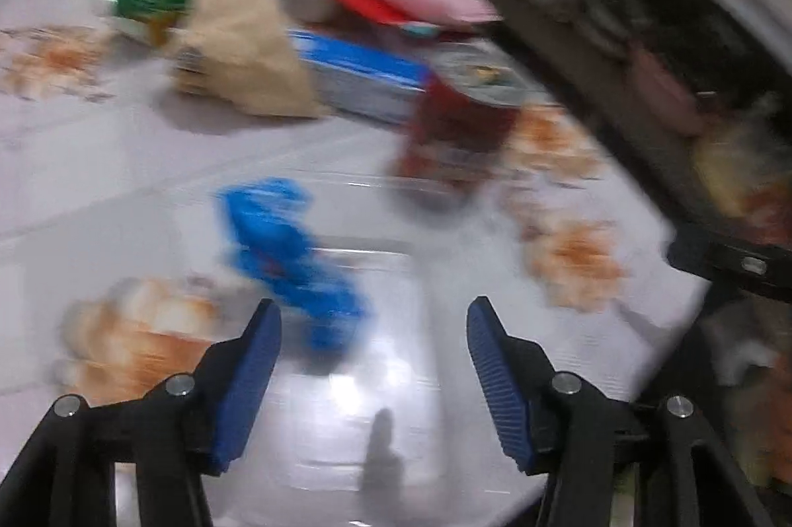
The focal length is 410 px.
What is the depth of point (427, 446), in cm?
17.3
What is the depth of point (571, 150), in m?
0.34
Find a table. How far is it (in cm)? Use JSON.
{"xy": [109, 181], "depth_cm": 22.3}
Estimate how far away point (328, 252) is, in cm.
23.0
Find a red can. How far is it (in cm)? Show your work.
Position in the image: (460, 130)
Opposite edges: (416, 105), (511, 132)
Size in the image = sqrt((511 - 416)**2 + (132 - 105)**2) = 99 px
True size ~ 5.5 cm
Distance from the camera = focal length * true size / size in the image = 410 * 5.5 / 99 = 22.8 cm
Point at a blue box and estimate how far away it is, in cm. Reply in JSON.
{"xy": [360, 76], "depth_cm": 27.8}
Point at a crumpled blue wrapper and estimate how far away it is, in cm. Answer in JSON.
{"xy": [289, 261], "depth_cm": 16.1}
